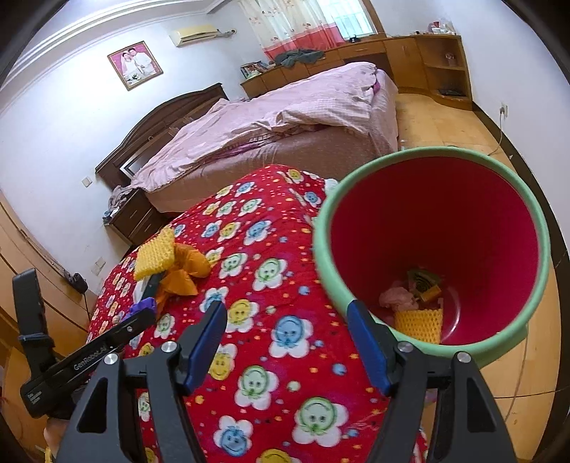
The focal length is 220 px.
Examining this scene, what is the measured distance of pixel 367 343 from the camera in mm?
81

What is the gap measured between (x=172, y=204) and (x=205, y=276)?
153.6 cm

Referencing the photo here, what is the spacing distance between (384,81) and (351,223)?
5.417ft

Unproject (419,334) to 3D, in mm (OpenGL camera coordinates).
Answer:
(200, -130, -263)

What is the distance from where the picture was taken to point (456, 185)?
0.682ft

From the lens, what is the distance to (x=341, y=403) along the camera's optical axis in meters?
0.115

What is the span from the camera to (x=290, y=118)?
71.5 centimetres

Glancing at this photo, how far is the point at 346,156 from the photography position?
0.703 meters

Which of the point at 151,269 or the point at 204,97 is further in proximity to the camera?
the point at 204,97

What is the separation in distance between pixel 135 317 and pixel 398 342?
0.208 metres

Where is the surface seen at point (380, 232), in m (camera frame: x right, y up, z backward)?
(0.133, 0.022, -0.288)

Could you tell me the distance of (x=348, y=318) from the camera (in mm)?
107

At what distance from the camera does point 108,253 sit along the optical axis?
1.643 metres

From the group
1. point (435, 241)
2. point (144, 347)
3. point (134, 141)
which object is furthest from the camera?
point (134, 141)

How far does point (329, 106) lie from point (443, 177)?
575 millimetres

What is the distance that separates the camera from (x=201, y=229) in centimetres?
35.7

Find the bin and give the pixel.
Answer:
(535, 228)

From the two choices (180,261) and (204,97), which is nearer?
(180,261)
